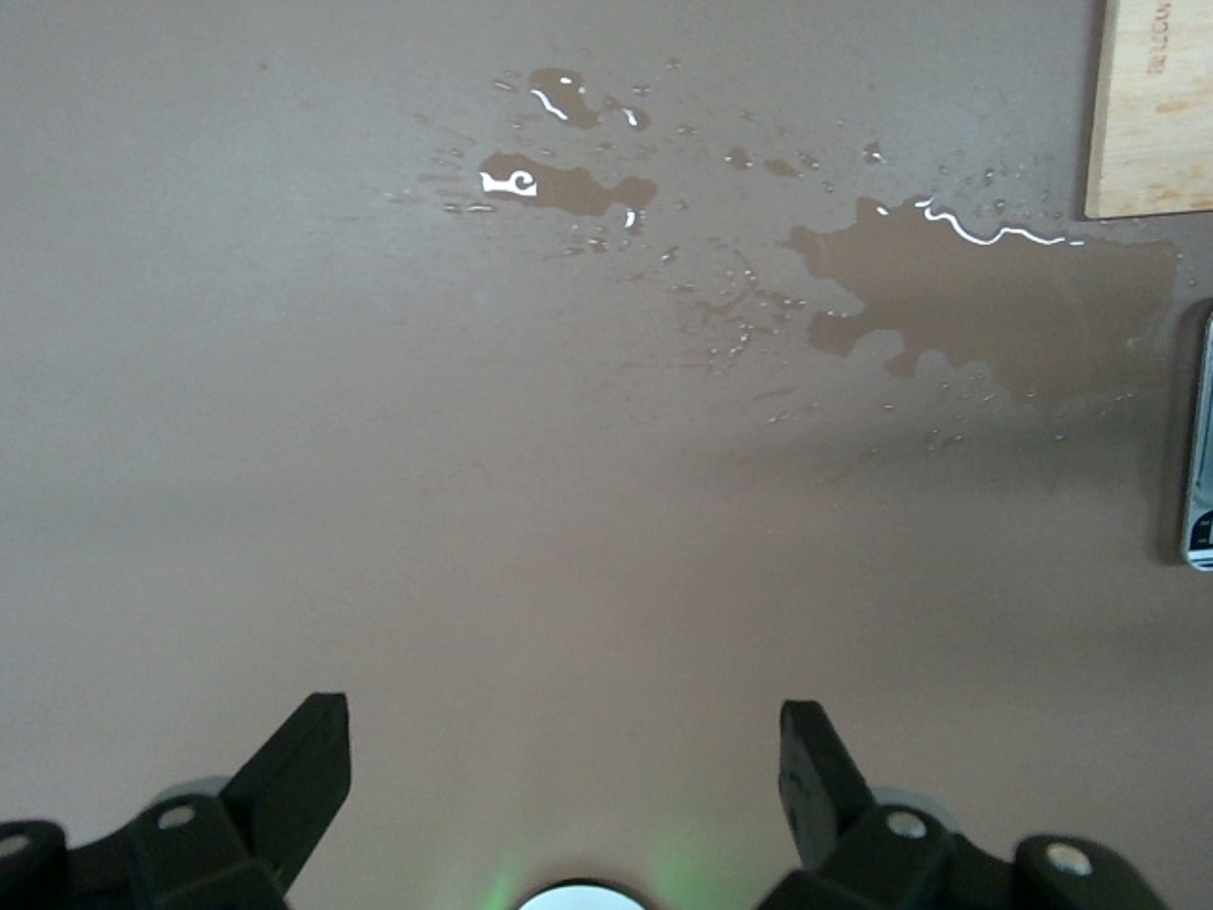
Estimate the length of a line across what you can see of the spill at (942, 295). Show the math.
Real size ≈ 24.8 cm
Edges: (809, 271), (1148, 333)
Size in pixels = √((1148 − 809)² + (333 − 271)²) = 345 px
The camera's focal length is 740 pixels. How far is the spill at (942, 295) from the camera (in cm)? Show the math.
Distance from the camera = focal length × real size ÷ size in pixels = 740 × 24.8 ÷ 345 = 53.2 cm
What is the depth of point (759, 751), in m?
0.626
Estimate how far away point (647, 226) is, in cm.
50.7
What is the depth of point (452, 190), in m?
0.503
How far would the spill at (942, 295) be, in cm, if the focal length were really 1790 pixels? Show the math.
Distance from the camera = focal length × real size ÷ size in pixels = 1790 × 24.8 ÷ 345 = 128.7 cm
